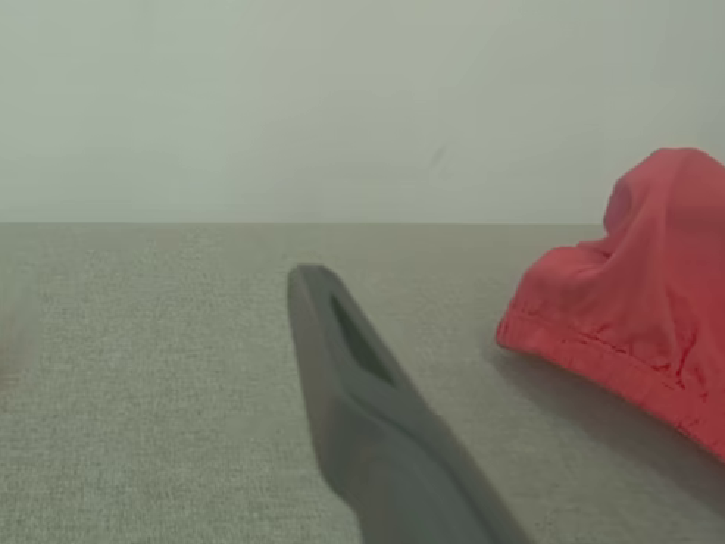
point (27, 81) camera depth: 55 cm
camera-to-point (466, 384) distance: 35 cm
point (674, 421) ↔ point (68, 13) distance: 49 cm
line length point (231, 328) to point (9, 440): 13 cm
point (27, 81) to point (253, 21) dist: 19 cm
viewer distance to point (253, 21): 59 cm
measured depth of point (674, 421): 31 cm
